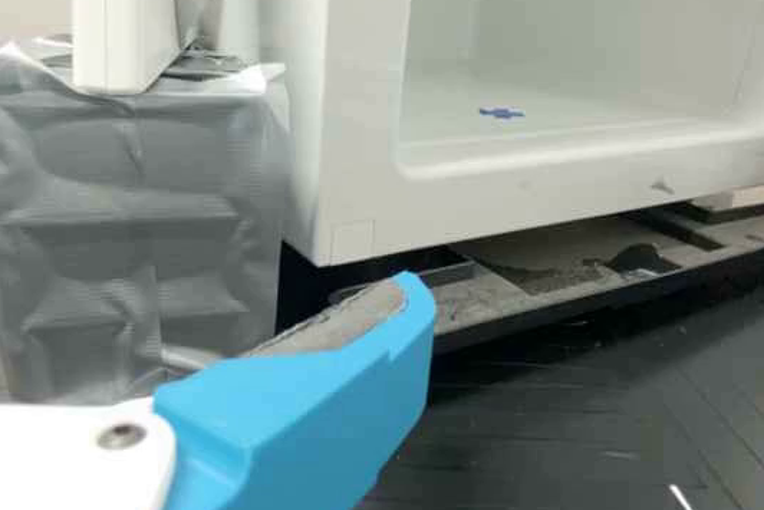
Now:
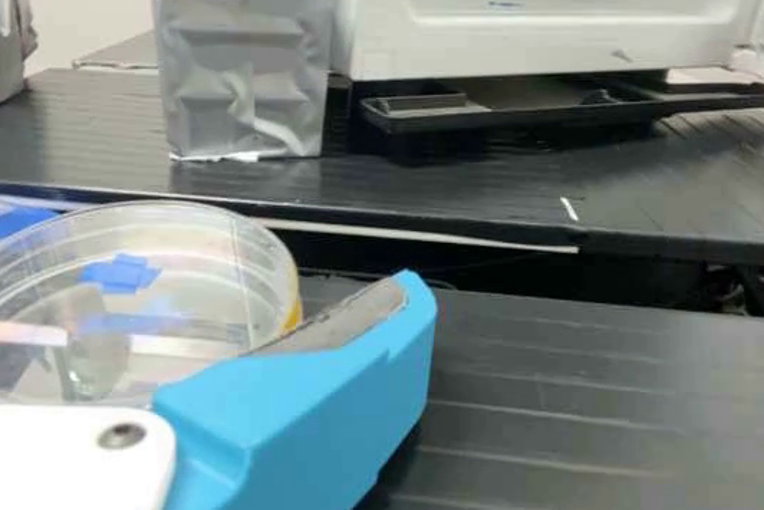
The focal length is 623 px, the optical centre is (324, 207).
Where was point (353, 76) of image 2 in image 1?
[319, 262]
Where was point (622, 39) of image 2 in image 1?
[661, 167]
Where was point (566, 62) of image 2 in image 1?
[598, 203]
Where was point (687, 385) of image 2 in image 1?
out of view
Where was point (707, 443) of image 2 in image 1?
out of view
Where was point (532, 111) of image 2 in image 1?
[579, 299]
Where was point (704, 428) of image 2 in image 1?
out of view
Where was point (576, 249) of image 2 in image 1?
out of view
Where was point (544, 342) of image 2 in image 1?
out of view
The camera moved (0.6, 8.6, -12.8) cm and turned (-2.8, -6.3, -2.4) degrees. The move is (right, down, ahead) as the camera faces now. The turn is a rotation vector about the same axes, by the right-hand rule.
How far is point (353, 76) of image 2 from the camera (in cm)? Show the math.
In image 1: (319, 262)
Lens distortion: small
Without the rotation = (319, 262) rotated by (2.8, 6.3, 2.4) degrees = (386, 233)
Disparity in y = 233 − 76 = 157 px
Pixels from centre = 233 − 207 = 26 px
Depth = (focal length × move down − pixels from centre × move ahead) / disparity = (623 × 8.6 − 26 × (-12.8)) / 157 = (5357.8 − (-332.8)) / 157 = 5690.6 / 157 = 36.2 cm
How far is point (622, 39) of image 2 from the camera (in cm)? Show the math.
In image 1: (661, 167)
Lens distortion: small
Without the rotation = (661, 167) rotated by (2.8, 6.3, 2.4) degrees = (759, 149)
Disparity in x = 759 − 622 = 137 px
Pixels from centre = 759 − 324 = 435 px
Depth = (focal length × move right − pixels from centre × move ahead) / disparity = (623 × 0.6 − 435 × (-12.8)) / 137 = (373.8 − (-5568)) / 137 = 5941.8 / 137 = 43.4 cm
